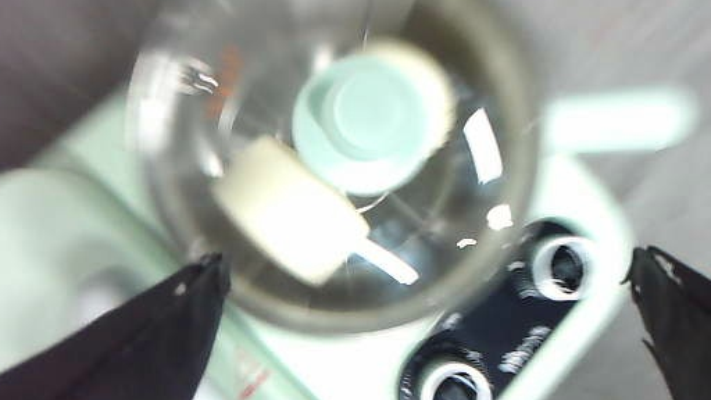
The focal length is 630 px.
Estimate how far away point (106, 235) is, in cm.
26.4
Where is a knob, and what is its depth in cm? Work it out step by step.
Location: (563, 263)
Edge pixels: (561, 235), (561, 300)
Size in the image = 300 - 235 = 65 px
Actual size ~ 3.3 cm
Distance from the camera = focal length * actual size / size in the image = 630 * 3.3 / 65 = 32.0 cm
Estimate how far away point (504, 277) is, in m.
0.33
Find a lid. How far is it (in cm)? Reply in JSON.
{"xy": [336, 103], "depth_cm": 19.6}
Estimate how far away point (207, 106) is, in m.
0.24
